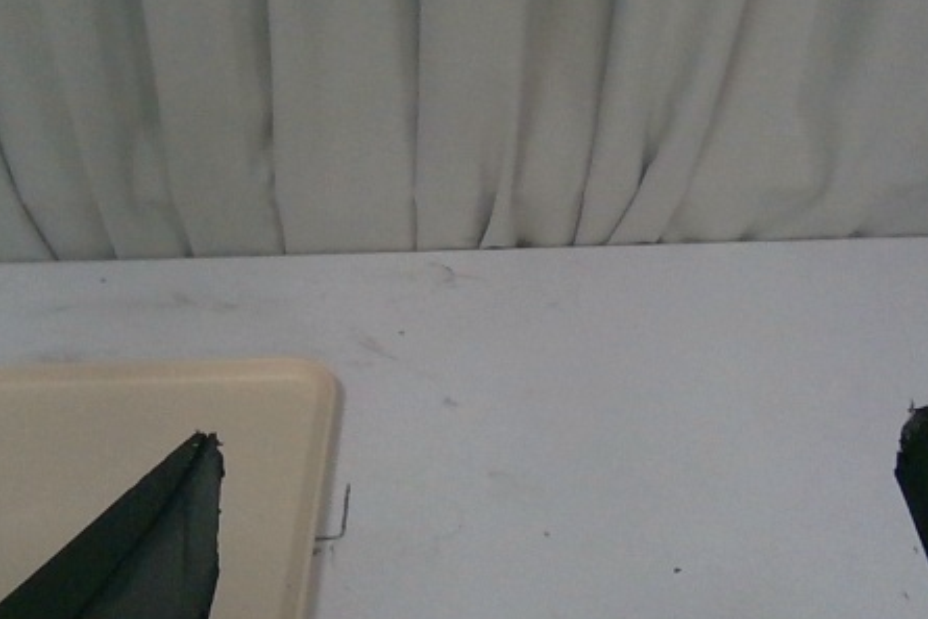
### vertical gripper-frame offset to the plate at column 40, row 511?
Down 26.3 centimetres.

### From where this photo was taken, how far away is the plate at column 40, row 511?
About 42.9 centimetres.

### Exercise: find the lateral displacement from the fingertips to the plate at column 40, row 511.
Left 22.7 centimetres.

